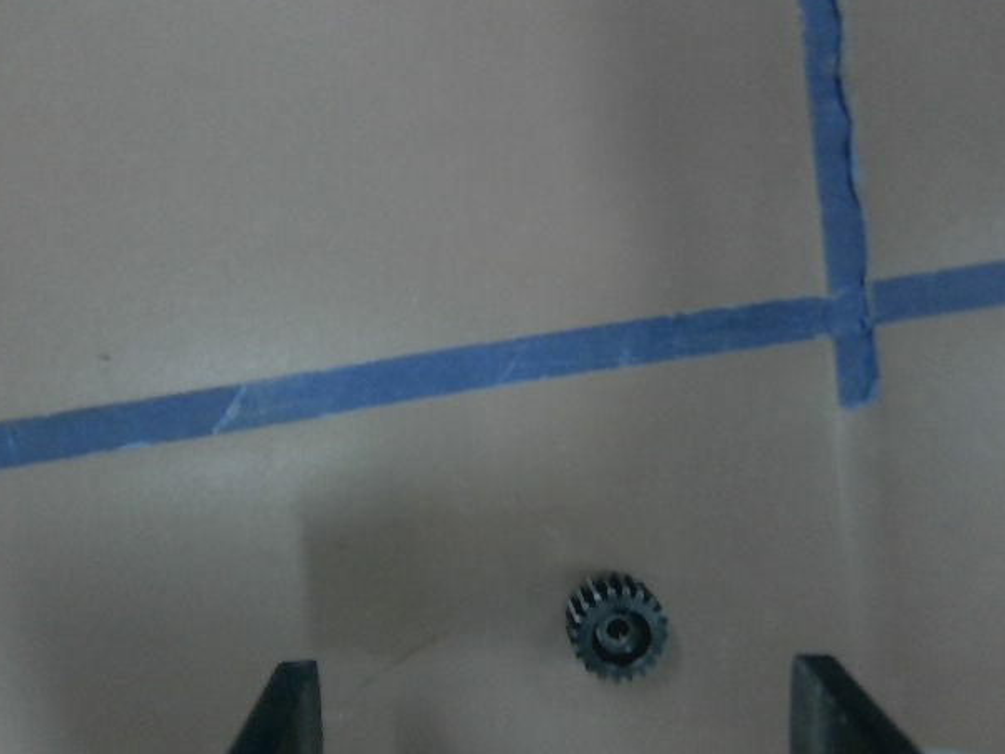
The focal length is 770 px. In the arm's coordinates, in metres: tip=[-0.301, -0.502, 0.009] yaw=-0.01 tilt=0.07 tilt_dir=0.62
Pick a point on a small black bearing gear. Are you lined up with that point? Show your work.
Small black bearing gear: at (616, 623)
Spot straight below the gripper: (539, 640)
Error right in the image ~ 0.017 m
Error up in the image ~ 0.005 m
Image right, in the arm's axes = (cos(yaw), sin(yaw)) = (cos(-0.01), sin(-0.01)) = (1.000, -0.010)
Image up, in the arm's axes = (-sin(yaw), cos(yaw)) = (0.010, 1.000)
Move = error right * image right + error up * image up = 0.017 * (1.000, -0.010) + 0.005 * (0.010, 1.000) = (0.017, 0.005) m
New position = tip + move = (-0.301, -0.502) + (0.017, 0.005) = (-0.284, -0.497) m
Length of the move = sqrt(0.017**2 + 0.005**2) = 0.018 m
Lined up (within 0.02 m)? 0.018 < 0.02, so yes
